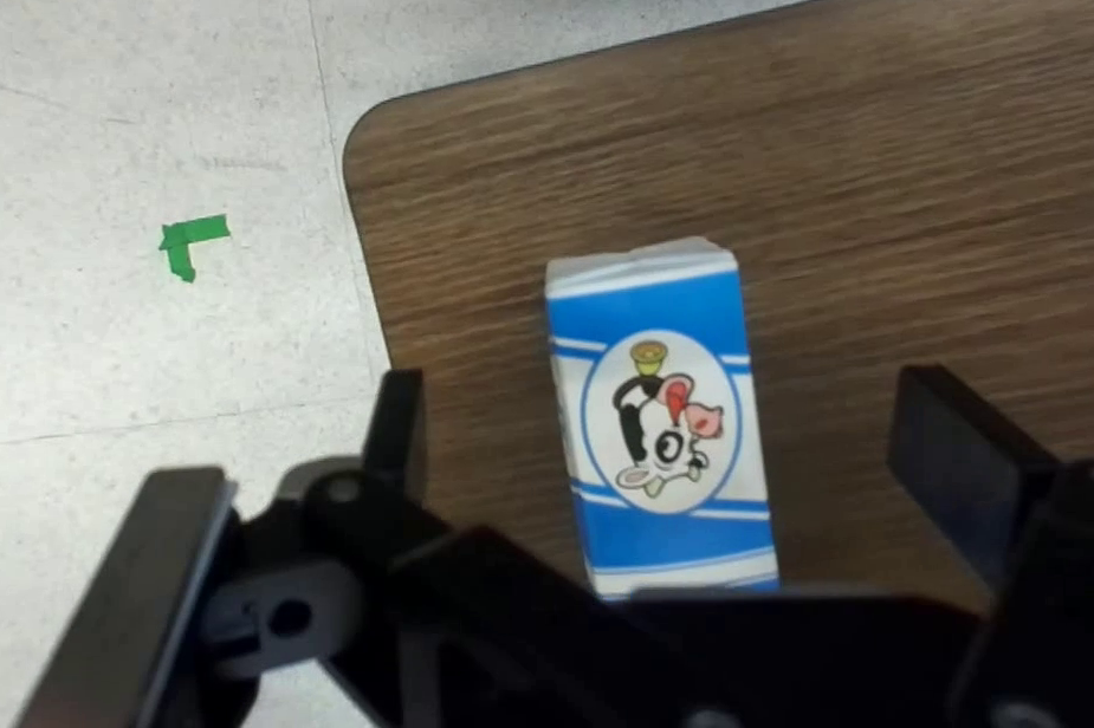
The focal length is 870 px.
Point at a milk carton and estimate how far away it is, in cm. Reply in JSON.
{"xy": [666, 416], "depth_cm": 16.9}
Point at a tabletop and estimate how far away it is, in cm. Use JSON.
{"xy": [942, 173], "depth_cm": 20.1}
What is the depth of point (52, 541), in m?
0.952
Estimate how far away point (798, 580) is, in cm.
21.9
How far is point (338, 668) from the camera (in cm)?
11.2
